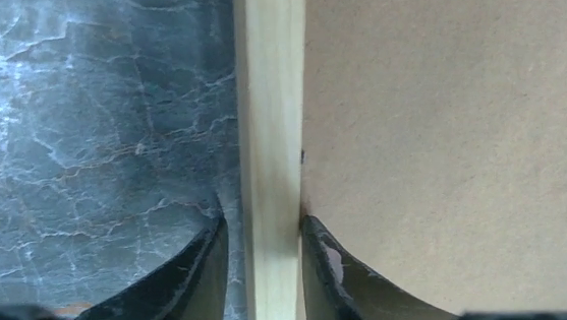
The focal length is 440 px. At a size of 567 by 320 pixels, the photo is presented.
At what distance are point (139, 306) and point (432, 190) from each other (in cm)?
11.9

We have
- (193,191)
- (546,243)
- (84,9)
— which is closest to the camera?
(84,9)

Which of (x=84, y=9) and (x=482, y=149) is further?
(x=482, y=149)

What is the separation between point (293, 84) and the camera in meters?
0.122

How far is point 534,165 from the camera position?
17.1 cm

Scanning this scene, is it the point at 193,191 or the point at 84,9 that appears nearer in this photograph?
the point at 84,9

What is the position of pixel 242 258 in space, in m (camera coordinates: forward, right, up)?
(0.157, -0.015, -0.036)

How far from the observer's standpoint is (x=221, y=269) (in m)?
0.112

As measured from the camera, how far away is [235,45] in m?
0.120

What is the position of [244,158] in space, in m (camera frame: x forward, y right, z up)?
(0.131, -0.012, 0.000)

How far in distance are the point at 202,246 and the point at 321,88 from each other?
0.058 m

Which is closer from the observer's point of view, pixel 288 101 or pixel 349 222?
pixel 288 101

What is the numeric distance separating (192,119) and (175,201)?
0.094 feet

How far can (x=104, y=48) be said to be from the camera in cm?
11.5

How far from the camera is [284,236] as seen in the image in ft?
0.464

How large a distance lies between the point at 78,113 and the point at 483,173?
139 mm

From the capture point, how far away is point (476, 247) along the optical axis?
0.184m

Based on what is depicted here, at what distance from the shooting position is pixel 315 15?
0.123 m

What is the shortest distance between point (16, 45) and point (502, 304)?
0.219 meters

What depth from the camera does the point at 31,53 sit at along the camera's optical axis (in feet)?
0.360

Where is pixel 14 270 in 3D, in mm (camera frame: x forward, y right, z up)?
(134, -85, -35)

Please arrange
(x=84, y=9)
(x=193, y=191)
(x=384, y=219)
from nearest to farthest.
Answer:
(x=84, y=9)
(x=193, y=191)
(x=384, y=219)
